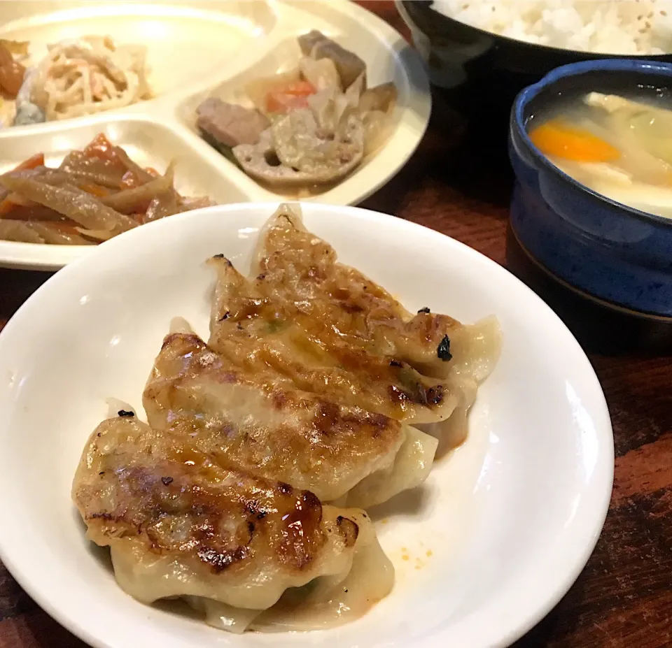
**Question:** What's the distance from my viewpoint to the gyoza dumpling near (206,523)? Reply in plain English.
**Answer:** The z-distance from the camera to the gyoza dumpling near (206,523) is 9.3 in.

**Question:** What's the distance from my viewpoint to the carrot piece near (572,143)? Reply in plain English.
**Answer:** The z-distance from the camera to the carrot piece near (572,143) is 13.4 in.

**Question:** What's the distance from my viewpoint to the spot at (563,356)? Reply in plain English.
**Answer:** The z-distance from the camera to the spot at (563,356) is 10.7 in.

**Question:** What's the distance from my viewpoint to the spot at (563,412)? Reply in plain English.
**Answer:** The z-distance from the camera to the spot at (563,412) is 10.3 in.

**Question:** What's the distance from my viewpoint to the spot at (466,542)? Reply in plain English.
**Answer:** The z-distance from the camera to the spot at (466,542) is 10.1 in.

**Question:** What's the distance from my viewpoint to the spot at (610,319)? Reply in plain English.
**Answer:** The z-distance from the camera to the spot at (610,319) is 12.6 in.

